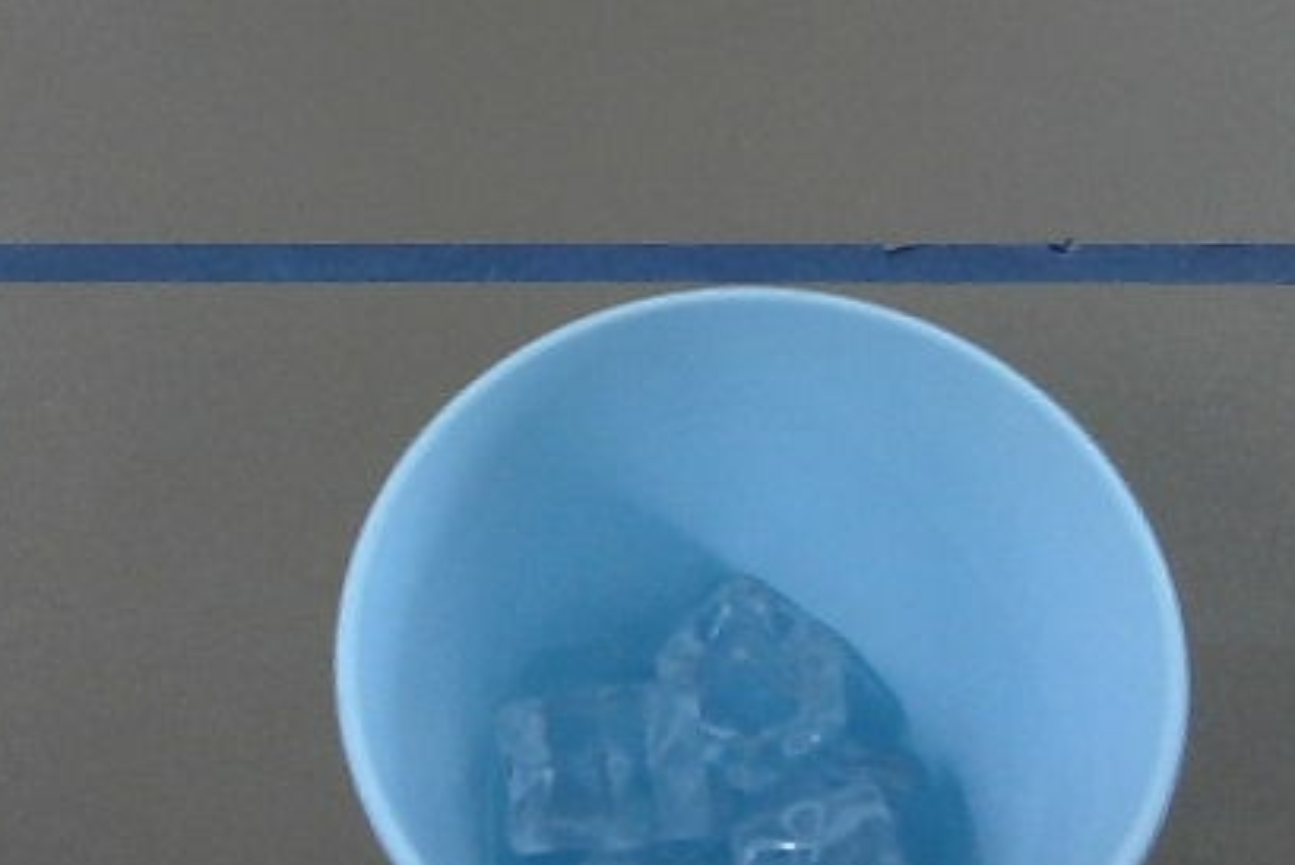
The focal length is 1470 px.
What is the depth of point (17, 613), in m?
0.231
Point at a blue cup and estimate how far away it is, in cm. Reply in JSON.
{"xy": [812, 445], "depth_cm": 17.2}
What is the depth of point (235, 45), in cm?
31.7
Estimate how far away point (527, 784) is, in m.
0.174
